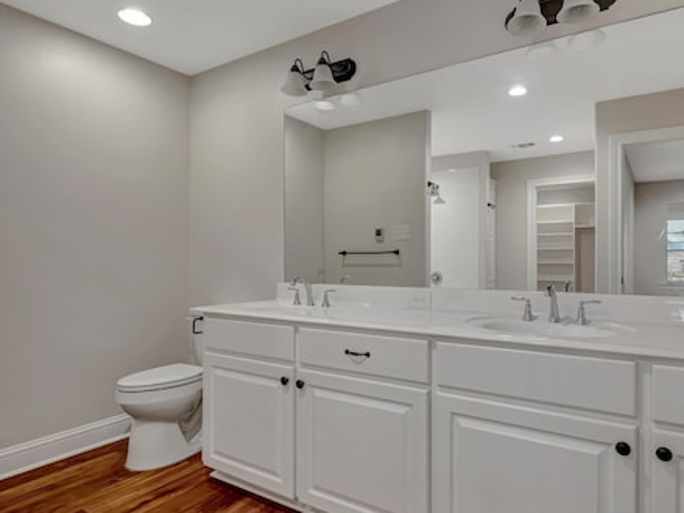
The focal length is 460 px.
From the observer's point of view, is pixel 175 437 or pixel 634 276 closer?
pixel 634 276

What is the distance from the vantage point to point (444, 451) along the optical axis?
1489 mm

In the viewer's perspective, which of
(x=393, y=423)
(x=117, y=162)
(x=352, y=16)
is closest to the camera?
(x=393, y=423)

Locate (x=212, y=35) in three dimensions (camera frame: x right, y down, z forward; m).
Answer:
(-0.70, -1.23, 2.61)

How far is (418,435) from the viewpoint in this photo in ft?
5.08

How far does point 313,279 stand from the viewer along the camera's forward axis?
260cm

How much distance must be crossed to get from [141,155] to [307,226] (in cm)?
119

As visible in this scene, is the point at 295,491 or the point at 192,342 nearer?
the point at 295,491

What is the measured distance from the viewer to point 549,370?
1281 mm

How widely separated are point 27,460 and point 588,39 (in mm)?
3265

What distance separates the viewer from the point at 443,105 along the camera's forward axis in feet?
6.87

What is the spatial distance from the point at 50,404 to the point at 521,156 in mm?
2703

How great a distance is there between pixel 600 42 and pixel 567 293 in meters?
0.98

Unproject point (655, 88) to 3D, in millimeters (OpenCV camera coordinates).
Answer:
(1163, -624, 1578)

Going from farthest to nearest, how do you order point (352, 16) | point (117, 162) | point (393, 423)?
1. point (117, 162)
2. point (352, 16)
3. point (393, 423)

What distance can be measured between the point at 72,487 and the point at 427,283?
6.35 ft

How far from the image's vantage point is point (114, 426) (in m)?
2.86

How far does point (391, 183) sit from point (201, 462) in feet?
5.91

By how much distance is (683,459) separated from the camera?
3.59ft

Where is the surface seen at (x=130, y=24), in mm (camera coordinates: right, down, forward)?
(-1105, -1231, 2537)

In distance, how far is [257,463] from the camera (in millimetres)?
2036

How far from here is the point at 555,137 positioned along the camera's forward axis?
1827mm

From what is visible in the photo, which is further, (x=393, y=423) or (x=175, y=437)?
(x=175, y=437)
